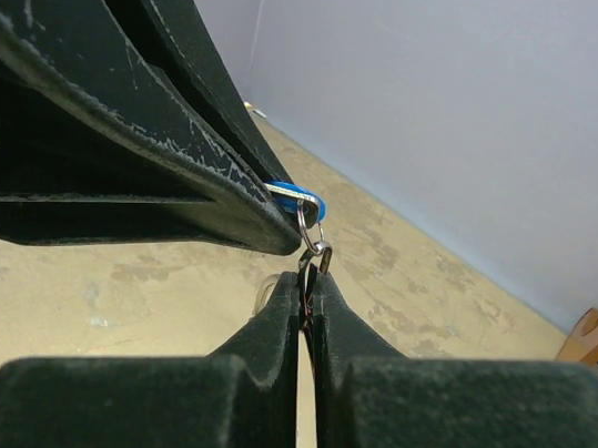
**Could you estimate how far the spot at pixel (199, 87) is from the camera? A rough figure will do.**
It's 9 cm away.

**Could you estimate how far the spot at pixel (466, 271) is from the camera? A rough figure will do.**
It's 62 cm away.

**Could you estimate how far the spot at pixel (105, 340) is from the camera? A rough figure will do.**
It's 41 cm away.

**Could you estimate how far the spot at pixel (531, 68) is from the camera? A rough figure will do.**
It's 54 cm away.

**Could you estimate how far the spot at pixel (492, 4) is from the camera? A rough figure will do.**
It's 55 cm away.

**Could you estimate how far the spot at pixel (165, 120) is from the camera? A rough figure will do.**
It's 8 cm away.

